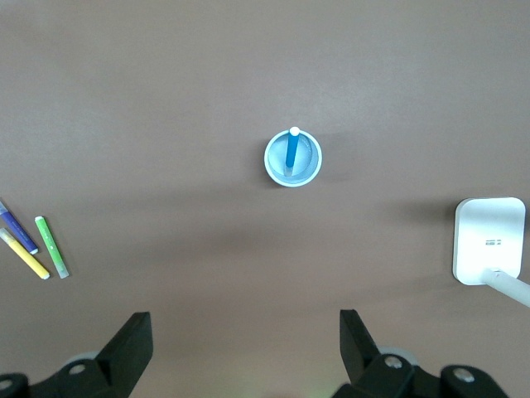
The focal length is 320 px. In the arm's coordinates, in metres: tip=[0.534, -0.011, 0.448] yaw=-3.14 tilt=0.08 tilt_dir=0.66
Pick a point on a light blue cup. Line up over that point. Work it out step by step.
Light blue cup: pixel (306, 174)
Spot straight below the gripper: (273, 193)
Offset right in the image ~ 0.058 m
Offset up in the image ~ 0.040 m
Image right, in the arm's axes = (cos(yaw), sin(yaw)) = (cos(-3.14), sin(-3.14)) = (-1.000, -0.002)
Image up, in the arm's axes = (-sin(yaw), cos(yaw)) = (0.002, -1.000)
Move = offset right * image right + offset up * image up = 0.058 * (-1.000, -0.002) + 0.040 * (0.002, -1.000) = (-0.058, -0.040) m
Target = tip + move = (0.534, -0.011) + (-0.058, -0.040) = (0.476, -0.051) m
Distance to move = sqrt((-0.058)**2 + (-0.040)**2) = 0.070 m
Lined up before moving (within 0.02 m)? 0.070 >= 0.02, so no
